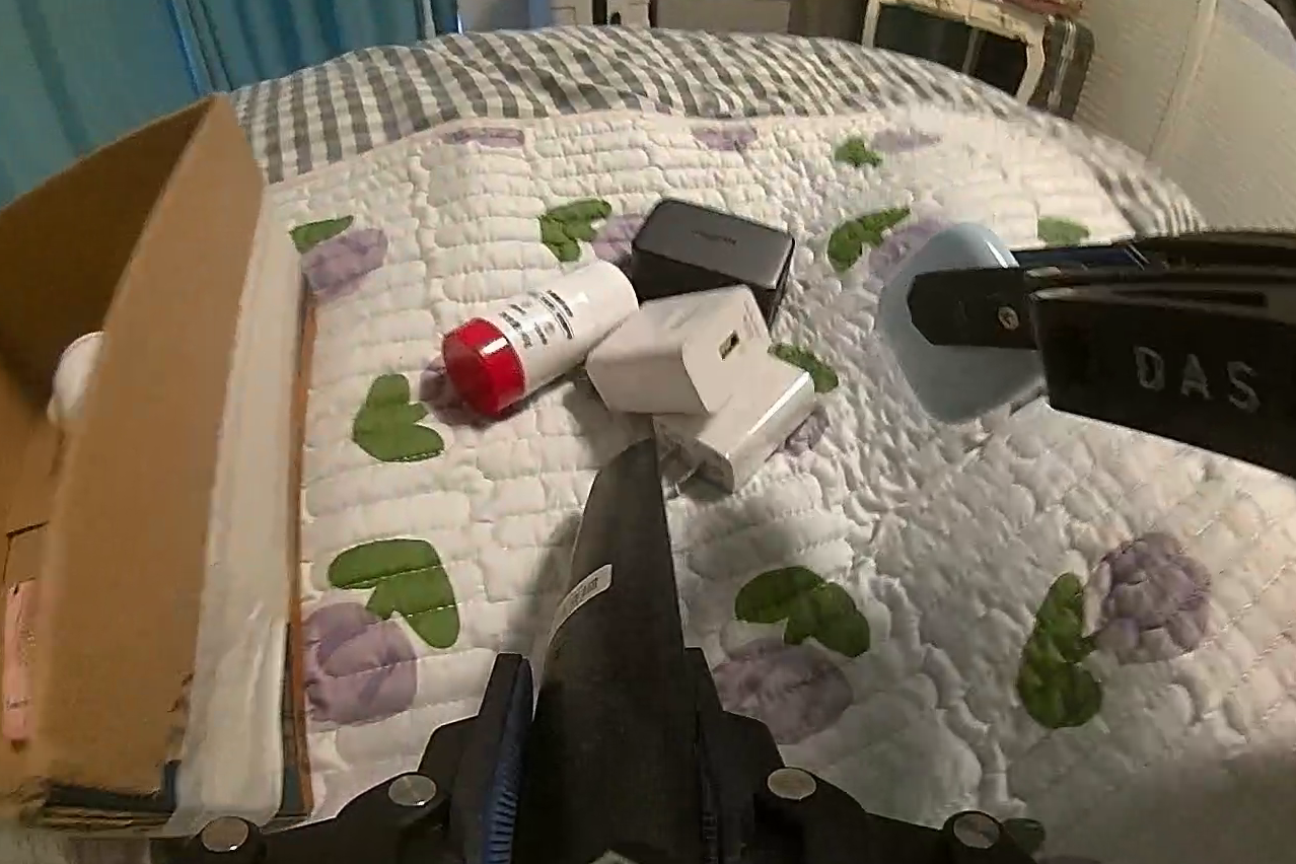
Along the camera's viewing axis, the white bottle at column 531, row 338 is 221 millimetres out.
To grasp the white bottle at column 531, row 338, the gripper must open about 34 millimetres.
